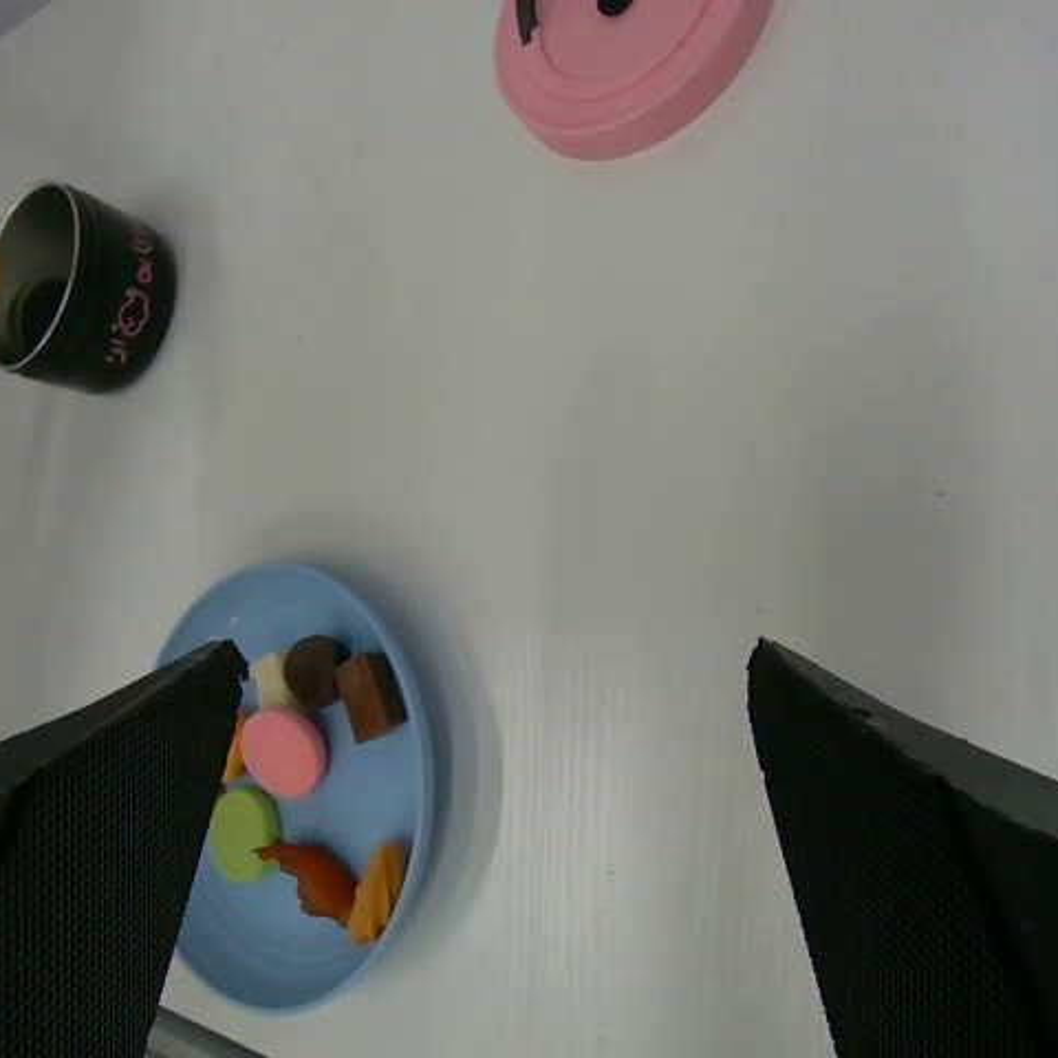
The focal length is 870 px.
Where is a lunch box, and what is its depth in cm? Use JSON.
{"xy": [82, 296], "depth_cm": 48.8}
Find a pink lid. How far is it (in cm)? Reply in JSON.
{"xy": [629, 56], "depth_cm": 34.5}
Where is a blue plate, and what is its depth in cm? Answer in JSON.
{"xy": [276, 937], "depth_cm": 39.6}
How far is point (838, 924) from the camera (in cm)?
10.4
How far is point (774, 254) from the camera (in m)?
0.317
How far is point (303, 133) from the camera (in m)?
0.488
